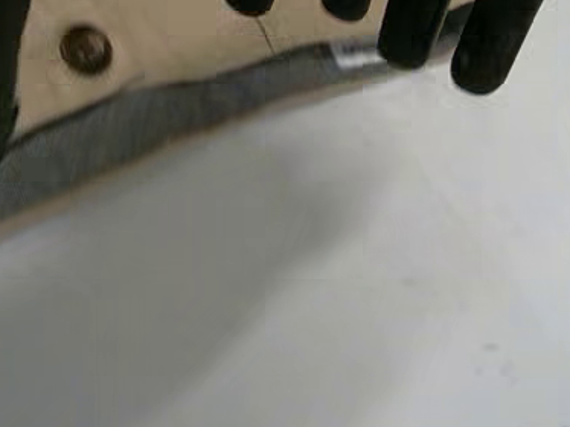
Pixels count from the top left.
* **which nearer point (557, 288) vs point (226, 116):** point (226, 116)
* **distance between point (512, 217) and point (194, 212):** 6.3 in
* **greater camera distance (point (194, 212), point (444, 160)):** point (444, 160)
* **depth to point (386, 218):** 10.0 in
